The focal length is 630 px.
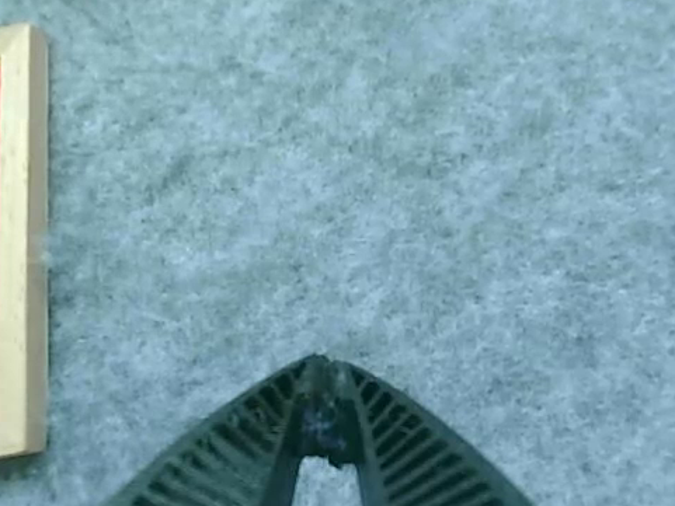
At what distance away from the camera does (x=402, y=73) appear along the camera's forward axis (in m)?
0.166

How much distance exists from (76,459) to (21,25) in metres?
0.121

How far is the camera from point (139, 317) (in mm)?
162

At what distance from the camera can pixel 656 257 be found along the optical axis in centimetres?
14.0

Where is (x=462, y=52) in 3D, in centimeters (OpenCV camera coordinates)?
(3.2, -5.2, 16.3)

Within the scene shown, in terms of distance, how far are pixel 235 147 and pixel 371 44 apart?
46mm

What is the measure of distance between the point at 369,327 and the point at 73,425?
76 millimetres

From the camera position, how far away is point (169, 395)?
155 mm

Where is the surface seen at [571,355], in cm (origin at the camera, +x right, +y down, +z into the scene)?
(5.2, 2.3, 13.8)

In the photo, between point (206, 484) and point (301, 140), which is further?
point (301, 140)

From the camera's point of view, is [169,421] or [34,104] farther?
[34,104]

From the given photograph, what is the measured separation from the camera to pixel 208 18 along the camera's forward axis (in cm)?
18.3

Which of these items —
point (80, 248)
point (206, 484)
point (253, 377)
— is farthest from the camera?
point (80, 248)

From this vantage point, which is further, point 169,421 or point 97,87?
point 97,87

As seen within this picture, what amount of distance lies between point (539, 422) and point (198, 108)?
11.9 cm

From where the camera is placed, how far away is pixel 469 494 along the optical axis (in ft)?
0.286

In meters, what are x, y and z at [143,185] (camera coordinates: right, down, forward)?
(-0.052, -0.018, 0.172)

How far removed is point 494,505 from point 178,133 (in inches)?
5.06

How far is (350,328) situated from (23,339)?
80 mm

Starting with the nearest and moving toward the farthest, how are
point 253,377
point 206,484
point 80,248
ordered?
1. point 206,484
2. point 253,377
3. point 80,248

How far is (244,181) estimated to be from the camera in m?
0.166

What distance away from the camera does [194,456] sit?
95mm

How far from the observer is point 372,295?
151 millimetres
